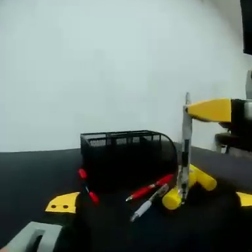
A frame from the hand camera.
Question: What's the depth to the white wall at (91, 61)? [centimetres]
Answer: Relative to the camera, the white wall at (91, 61) sits at a depth of 59.6 cm.

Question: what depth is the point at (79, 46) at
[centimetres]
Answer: The distance from the camera to the point at (79, 46) is 55.7 cm.

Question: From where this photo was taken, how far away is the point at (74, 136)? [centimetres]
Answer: The depth of the point at (74, 136) is 60.2 cm.

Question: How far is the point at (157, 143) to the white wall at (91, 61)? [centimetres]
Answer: A straight line from the point at (157, 143) to the white wall at (91, 61) would be 48.2 cm long.

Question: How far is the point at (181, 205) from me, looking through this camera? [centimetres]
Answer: The point at (181, 205) has a depth from the camera of 19.4 cm.

